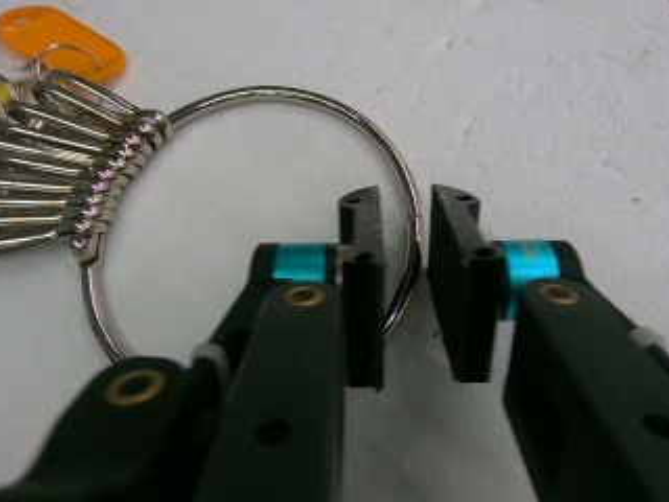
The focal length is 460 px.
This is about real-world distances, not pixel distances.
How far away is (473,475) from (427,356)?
2.5cm

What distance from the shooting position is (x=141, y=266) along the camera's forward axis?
11.6cm

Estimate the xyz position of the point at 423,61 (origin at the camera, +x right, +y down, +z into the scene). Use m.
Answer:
(0.027, -0.057, 0.134)

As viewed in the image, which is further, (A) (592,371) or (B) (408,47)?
(B) (408,47)

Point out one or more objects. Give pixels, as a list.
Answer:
- ring [247, 189]

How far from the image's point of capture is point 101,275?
0.116 meters

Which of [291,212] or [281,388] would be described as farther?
[291,212]

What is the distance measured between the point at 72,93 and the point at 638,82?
0.532ft

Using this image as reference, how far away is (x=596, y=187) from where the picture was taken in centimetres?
11.2

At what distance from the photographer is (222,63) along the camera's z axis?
0.463ft

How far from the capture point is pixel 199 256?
0.115 m

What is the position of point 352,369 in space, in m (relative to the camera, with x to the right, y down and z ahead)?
(0.003, 0.021, 0.081)

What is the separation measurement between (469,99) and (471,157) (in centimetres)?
2.0

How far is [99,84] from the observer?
13.7cm

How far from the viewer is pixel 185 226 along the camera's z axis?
0.119 meters

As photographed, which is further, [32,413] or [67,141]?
[67,141]

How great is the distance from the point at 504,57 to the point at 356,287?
98 millimetres

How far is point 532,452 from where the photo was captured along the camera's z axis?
67 mm
